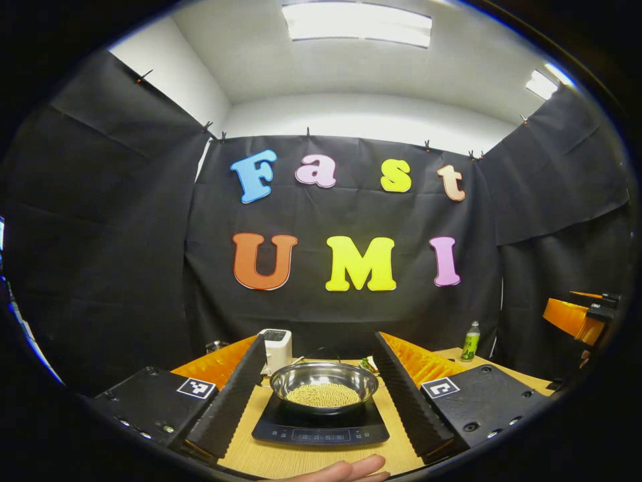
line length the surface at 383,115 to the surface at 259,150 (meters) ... 1.45
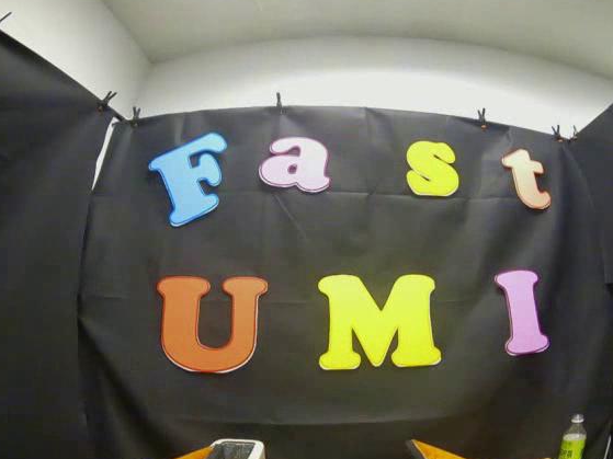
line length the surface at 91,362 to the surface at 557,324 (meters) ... 1.46
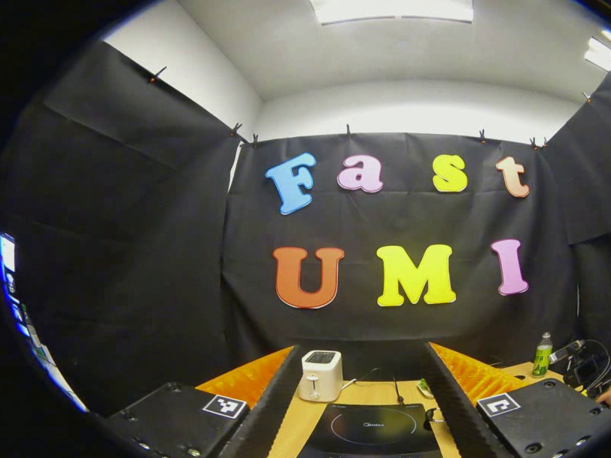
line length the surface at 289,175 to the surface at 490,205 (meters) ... 1.05
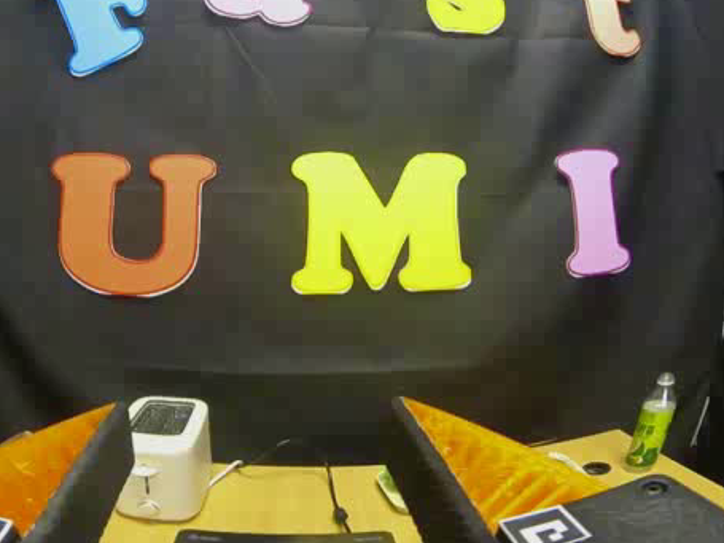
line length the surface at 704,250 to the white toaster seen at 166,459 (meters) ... 1.21
